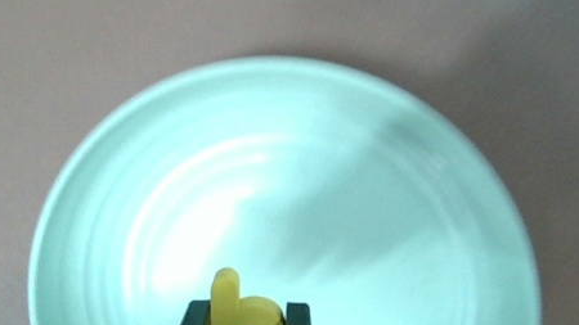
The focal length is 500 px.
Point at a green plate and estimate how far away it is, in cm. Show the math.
Position in the image: (305, 175)
Edge pixels: (46, 201), (533, 258)
Apparent size = sqrt((533 - 46)^2 + (258 - 201)^2) = 490 px
Actual size: about 18.8 cm
Distance = focal length * actual size / apparent size = 500 * 18.8 / 490 = 19.2 cm
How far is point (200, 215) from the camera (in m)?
0.212
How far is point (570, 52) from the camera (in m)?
0.196
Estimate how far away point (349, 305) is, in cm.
20.8
